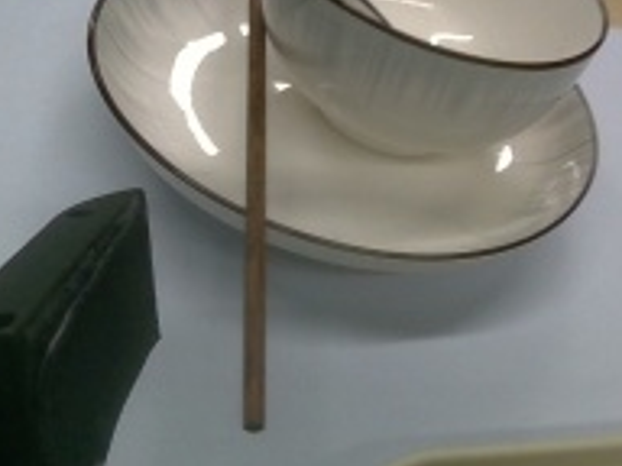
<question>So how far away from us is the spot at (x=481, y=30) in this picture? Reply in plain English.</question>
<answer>I'd say 0.258 m.</answer>
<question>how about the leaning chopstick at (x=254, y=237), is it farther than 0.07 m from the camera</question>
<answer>Yes.</answer>
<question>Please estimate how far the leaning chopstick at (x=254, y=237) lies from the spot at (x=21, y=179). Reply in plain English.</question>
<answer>Around 0.088 m, point to point.</answer>
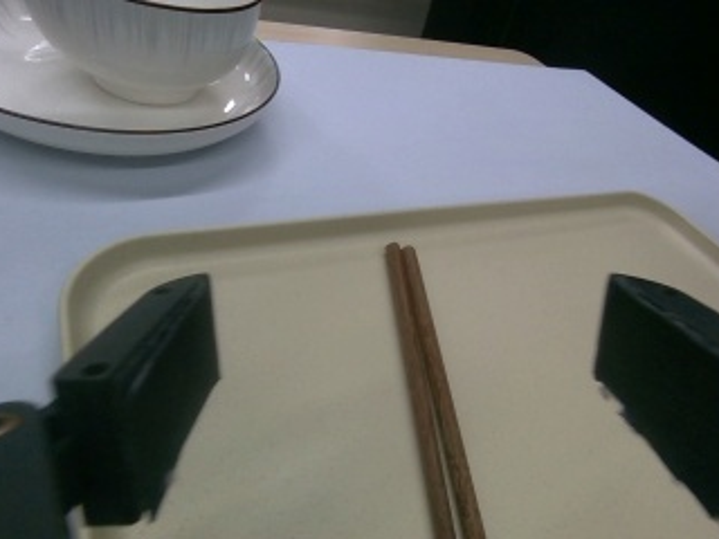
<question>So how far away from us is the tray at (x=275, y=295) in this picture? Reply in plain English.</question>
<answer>I'd say 0.202 m.</answer>
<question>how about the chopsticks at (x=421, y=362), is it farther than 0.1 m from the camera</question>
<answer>Yes.</answer>
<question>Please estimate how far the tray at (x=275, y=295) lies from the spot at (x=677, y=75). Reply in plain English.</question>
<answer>Around 1.112 m, point to point.</answer>
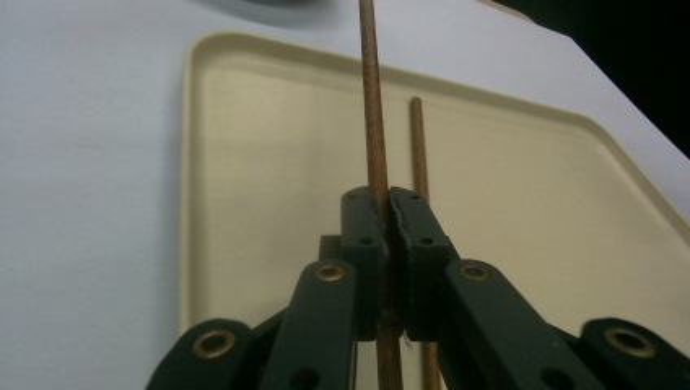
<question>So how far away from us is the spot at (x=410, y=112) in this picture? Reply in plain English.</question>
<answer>I'd say 0.233 m.</answer>
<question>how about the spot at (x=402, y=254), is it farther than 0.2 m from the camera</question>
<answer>No.</answer>
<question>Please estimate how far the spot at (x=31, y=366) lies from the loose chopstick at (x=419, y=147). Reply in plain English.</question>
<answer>Around 0.189 m, point to point.</answer>
